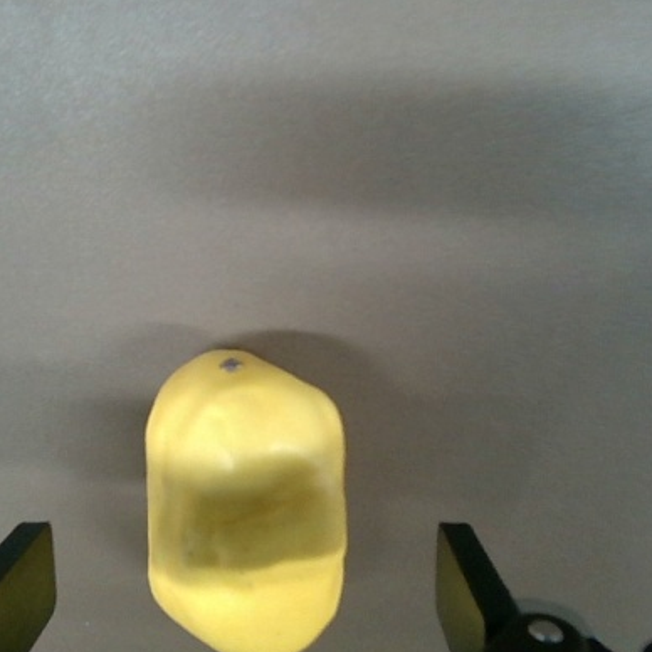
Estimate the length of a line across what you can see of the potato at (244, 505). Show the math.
True size ≈ 5.1 cm
Opposite edges: (146, 507), (344, 503)
Size in the image = sqrt((344 - 146)^2 + (507 - 503)^2) = 198 px
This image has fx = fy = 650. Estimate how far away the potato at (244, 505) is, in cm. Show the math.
Distance = focal length * true size / size in the image = 650 * 5.1 / 198 = 16.7 cm
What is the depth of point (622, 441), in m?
0.197
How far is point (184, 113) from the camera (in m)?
0.173
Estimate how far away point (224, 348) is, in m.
0.193
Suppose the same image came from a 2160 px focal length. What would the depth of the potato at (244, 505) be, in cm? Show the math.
Distance = focal length * true size / size in the image = 2160 * 5.1 / 198 = 55.6 cm
